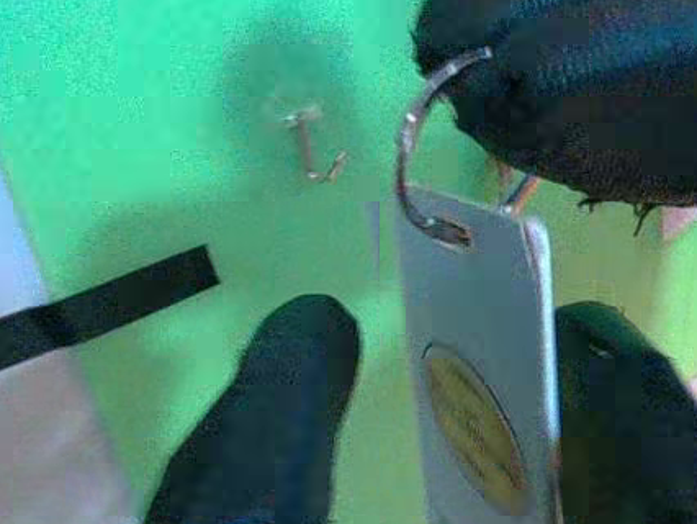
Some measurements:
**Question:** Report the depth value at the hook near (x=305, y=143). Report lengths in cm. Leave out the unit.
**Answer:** 25.6

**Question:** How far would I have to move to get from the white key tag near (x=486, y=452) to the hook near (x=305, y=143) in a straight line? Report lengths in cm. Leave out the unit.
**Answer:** 17.7

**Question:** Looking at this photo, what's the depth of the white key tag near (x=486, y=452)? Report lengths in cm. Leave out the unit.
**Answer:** 10.0

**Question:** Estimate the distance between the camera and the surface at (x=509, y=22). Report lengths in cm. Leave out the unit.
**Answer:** 7.5

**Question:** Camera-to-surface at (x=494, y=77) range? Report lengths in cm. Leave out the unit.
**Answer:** 7.4

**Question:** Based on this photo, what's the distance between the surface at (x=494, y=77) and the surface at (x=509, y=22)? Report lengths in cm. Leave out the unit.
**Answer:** 0.7

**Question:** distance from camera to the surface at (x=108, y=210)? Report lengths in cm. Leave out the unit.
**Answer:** 22.6

